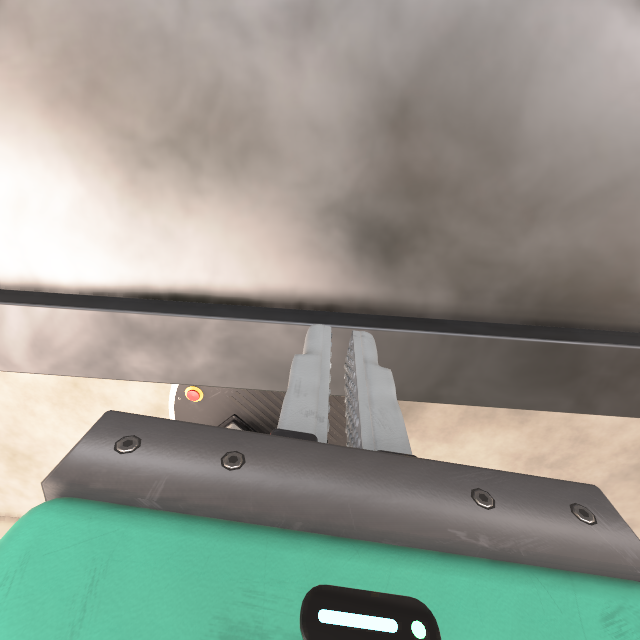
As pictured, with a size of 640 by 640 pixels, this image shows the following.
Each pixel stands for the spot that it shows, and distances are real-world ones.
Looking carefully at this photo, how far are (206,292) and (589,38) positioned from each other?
224mm

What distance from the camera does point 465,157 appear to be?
0.174 meters

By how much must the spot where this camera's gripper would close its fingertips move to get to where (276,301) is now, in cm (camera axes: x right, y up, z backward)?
(-3.5, 2.4, -4.8)

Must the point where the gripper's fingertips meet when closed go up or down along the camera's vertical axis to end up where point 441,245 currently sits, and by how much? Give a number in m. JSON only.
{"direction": "up", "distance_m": 0.054}

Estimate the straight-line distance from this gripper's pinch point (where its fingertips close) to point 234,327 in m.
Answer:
0.068

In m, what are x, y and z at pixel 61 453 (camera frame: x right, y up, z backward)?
(-1.038, -0.536, -1.391)

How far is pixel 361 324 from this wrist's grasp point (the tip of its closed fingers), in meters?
0.038

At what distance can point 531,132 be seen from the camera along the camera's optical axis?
0.167 metres

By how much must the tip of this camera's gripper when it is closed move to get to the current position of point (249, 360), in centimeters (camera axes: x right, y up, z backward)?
(-5.1, -1.2, -4.4)

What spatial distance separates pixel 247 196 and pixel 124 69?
0.257 ft

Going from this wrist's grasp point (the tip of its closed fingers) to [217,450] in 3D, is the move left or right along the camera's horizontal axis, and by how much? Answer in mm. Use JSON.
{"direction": "left", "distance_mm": 29}

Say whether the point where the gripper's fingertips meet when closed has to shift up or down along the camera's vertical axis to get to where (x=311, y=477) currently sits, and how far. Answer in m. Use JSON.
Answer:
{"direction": "down", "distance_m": 0.018}

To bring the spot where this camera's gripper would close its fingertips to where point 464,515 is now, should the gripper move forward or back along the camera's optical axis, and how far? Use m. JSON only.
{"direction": "back", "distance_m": 0.099}

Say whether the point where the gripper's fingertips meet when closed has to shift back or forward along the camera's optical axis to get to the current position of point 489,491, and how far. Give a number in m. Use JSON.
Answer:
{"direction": "back", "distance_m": 0.093}

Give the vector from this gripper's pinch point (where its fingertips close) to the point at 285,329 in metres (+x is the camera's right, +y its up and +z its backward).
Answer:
(-0.028, 0.007, -0.033)

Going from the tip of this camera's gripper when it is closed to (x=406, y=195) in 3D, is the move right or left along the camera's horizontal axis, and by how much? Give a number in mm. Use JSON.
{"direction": "right", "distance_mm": 37}

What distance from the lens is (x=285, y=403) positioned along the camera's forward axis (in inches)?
4.15

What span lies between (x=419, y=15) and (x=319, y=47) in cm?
4.5

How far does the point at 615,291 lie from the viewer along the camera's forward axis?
0.199 meters

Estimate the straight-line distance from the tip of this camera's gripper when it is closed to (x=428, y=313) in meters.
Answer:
0.076
